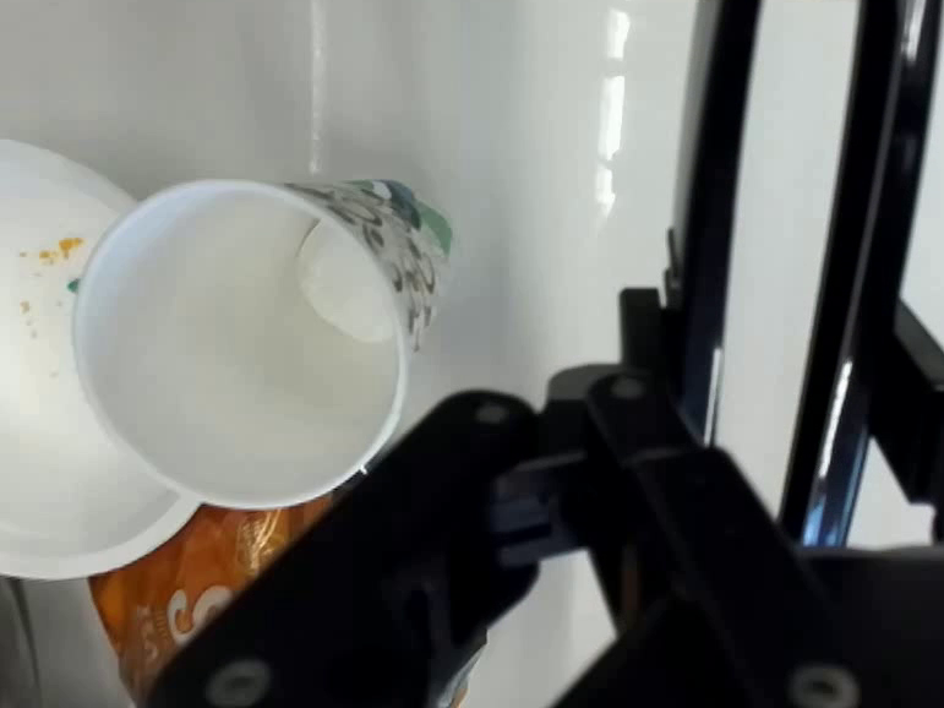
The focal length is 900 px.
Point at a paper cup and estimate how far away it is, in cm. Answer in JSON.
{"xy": [258, 293], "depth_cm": 31.5}
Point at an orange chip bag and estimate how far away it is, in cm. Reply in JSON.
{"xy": [161, 595], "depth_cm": 31.1}
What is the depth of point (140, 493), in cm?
33.8
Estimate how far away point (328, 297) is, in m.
0.340
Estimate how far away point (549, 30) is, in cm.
31.9
